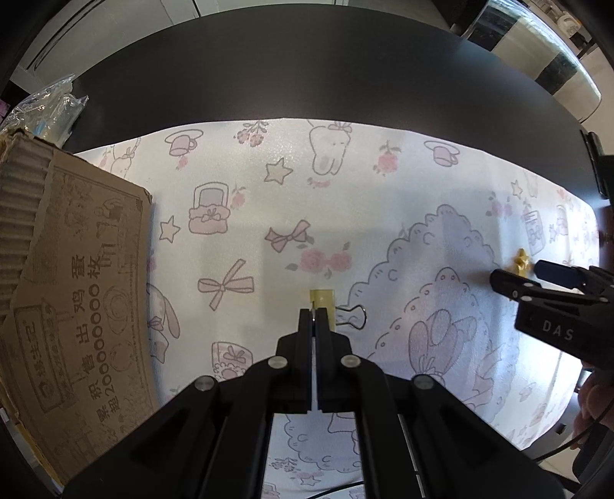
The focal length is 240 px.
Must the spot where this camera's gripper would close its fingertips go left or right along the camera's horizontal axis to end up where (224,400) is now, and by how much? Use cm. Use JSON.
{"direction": "left", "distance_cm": 3.1}

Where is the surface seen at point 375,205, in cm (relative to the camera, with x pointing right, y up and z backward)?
(5.6, 4.3, -20.0)

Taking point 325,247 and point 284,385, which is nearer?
point 284,385

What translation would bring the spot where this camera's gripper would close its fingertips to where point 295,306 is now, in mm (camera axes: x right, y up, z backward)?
(-14, -9, -65)

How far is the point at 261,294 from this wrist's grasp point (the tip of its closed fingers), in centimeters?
7.7

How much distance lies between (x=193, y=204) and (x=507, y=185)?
35.1 centimetres

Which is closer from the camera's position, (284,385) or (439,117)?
(284,385)

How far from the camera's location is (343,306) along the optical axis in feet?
0.643

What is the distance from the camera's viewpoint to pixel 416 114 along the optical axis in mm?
206

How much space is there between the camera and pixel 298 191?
19.9 cm

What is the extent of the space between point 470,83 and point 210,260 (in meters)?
0.404

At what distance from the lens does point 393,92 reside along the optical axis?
0.677 ft

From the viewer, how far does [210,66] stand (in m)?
0.203

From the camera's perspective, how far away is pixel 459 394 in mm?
197

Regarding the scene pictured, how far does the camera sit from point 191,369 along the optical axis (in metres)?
0.191

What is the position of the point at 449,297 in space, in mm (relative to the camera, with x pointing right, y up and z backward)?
(134, -43, -199)

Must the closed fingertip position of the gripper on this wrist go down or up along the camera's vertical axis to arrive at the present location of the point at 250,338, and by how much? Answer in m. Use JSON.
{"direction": "down", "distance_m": 0.040}

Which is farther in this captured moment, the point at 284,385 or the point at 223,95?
the point at 223,95

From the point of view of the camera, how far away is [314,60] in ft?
0.675

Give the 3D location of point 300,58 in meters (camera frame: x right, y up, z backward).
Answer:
(-0.014, 0.228, -0.205)

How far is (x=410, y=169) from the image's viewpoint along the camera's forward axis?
0.203m

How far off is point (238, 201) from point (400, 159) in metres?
0.157

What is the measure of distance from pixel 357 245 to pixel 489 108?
286 mm

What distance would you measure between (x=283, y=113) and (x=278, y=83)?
0.150 feet

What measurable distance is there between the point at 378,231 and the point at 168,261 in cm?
19.6
